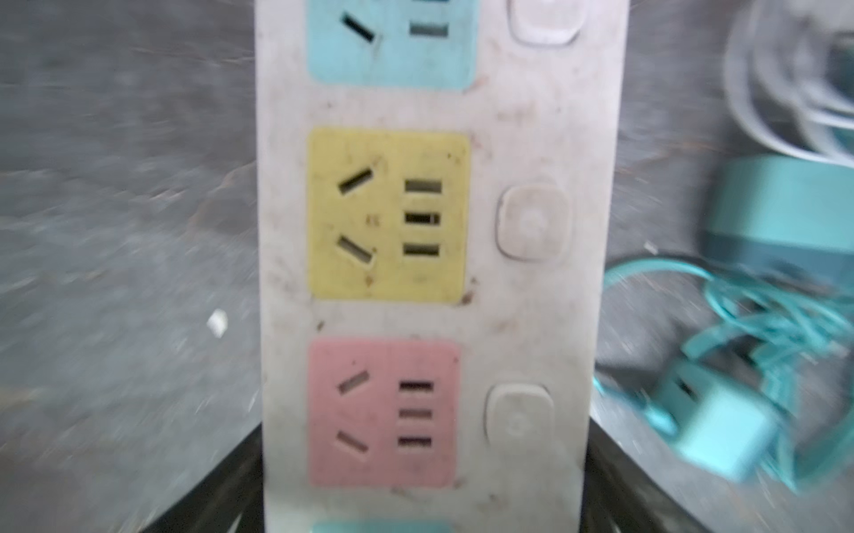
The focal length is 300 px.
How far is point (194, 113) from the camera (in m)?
0.121
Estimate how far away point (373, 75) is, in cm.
6.2
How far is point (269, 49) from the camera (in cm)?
6.2
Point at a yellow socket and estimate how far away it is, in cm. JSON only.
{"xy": [388, 214], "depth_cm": 6.6}
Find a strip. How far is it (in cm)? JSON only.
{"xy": [439, 300], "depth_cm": 6.8}
